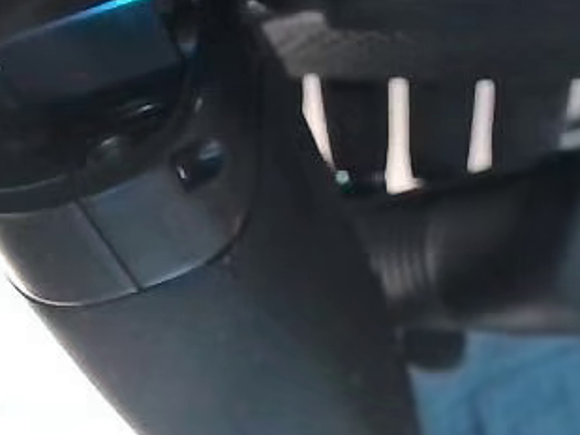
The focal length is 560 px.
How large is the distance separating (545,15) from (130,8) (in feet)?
0.126

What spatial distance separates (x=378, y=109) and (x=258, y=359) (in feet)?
0.293

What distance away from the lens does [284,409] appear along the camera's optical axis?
0.069 metres

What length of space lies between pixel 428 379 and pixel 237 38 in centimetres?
16.9

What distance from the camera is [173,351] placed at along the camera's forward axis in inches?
2.50

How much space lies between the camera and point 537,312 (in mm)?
85

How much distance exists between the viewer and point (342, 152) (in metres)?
0.147

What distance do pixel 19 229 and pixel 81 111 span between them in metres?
0.012

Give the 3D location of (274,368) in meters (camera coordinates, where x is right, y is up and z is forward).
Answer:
(-0.002, -0.018, 0.066)

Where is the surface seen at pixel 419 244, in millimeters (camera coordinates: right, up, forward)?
(24, -5, 101)

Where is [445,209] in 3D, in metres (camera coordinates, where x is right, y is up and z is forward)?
(0.028, 0.002, 0.100)

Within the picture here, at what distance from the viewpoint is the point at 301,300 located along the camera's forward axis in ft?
0.206

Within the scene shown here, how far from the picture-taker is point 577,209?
8.1 cm

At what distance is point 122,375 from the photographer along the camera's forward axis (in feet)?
0.214

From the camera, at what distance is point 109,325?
0.201ft

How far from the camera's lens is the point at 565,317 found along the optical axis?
84mm

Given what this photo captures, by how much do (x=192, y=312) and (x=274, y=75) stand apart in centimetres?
2.7
